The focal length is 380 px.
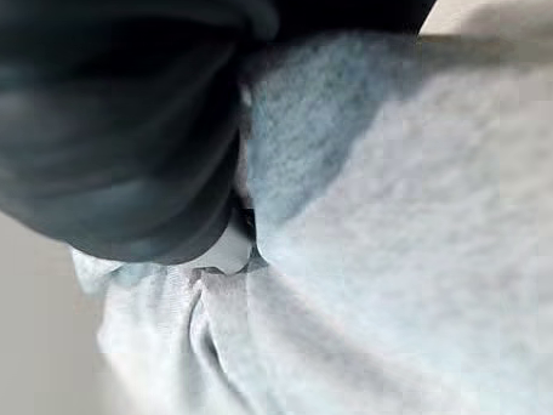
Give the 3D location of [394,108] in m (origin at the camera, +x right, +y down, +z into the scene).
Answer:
(0.023, -0.019, 0.076)

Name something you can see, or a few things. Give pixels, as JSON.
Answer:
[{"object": "cloth", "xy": [449, 251]}]

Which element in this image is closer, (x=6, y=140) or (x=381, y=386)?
(x=6, y=140)

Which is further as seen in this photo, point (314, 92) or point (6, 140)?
point (314, 92)

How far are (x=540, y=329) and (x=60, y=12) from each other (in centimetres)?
8.7

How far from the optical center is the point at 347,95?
0.257 ft

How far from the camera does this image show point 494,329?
0.07 meters

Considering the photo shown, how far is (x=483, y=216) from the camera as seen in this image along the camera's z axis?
72 millimetres

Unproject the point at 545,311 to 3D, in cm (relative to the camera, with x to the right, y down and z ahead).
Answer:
(4.5, 1.7, 6.8)

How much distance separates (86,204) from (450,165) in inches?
2.69

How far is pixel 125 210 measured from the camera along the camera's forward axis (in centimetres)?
7.4

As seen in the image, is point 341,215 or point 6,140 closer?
point 6,140

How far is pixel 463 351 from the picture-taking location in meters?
0.08

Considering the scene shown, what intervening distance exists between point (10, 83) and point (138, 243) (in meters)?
0.04

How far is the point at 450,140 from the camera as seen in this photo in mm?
72

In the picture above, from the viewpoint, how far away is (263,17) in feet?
0.21

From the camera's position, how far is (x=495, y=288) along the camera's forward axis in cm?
7.3
